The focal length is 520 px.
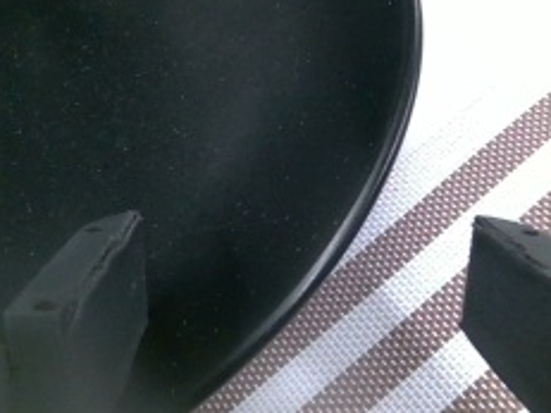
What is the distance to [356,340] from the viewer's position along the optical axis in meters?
0.142

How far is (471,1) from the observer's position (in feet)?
0.614

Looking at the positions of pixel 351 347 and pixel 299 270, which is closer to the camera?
pixel 299 270

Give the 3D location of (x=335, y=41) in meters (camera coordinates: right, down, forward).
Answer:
(0.016, -0.044, 0.139)

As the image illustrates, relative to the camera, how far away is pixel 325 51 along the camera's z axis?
14.0 centimetres

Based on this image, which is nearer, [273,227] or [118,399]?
[118,399]

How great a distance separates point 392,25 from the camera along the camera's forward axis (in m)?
0.125

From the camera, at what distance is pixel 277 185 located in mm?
126

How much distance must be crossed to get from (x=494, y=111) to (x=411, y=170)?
3.4cm

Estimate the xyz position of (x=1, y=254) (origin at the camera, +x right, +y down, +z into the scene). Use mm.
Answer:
(-77, 13, 142)

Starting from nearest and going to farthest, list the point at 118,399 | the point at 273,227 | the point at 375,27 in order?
the point at 118,399
the point at 273,227
the point at 375,27

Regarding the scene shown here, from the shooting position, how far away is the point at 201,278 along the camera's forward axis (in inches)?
3.89

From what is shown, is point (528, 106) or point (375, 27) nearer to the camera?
point (375, 27)

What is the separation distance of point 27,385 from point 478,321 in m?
0.075

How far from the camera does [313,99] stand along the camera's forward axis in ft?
0.445

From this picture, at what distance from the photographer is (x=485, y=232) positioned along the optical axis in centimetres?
9.1

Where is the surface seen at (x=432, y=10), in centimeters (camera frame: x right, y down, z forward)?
(5.6, -7.0, 18.8)

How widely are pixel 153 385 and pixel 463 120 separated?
129 millimetres

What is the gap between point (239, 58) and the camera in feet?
0.517

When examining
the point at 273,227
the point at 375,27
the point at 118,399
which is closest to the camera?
the point at 118,399

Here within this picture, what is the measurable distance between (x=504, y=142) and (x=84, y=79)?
0.138 metres

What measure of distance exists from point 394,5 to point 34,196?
117 millimetres

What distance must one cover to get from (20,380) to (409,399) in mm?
100
